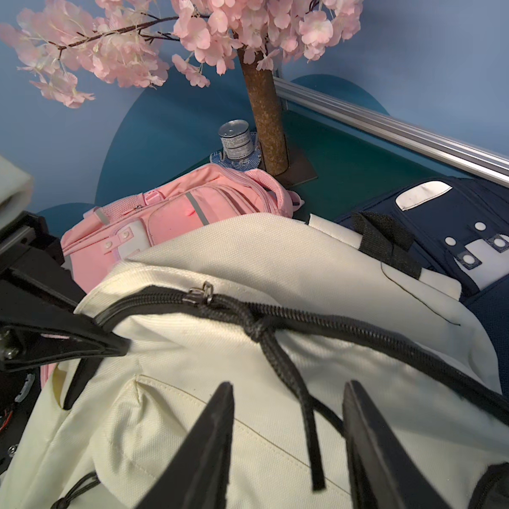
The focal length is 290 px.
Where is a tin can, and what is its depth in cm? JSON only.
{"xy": [236, 140], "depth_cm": 71.9}
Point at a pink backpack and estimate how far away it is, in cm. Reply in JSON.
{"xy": [216, 193], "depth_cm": 59.7}
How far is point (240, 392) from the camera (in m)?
0.162
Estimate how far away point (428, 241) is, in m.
0.435
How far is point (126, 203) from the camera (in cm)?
64.2
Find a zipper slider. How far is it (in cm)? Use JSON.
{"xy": [199, 295], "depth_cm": 16.6}
